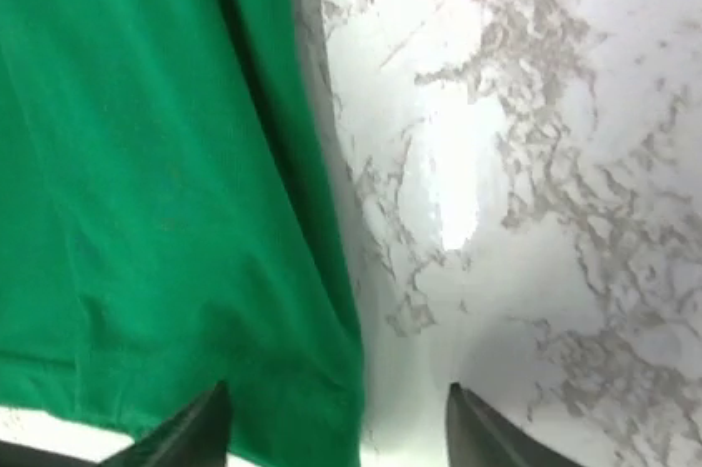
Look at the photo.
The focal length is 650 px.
(1) The gripper must shift which way to line up with the cloth near (79, 82), left or right?
Solution: Left
(2) Along the gripper's forward direction, how far do the fingertips have left to the cloth near (79, 82)?
Solution: 7.3cm
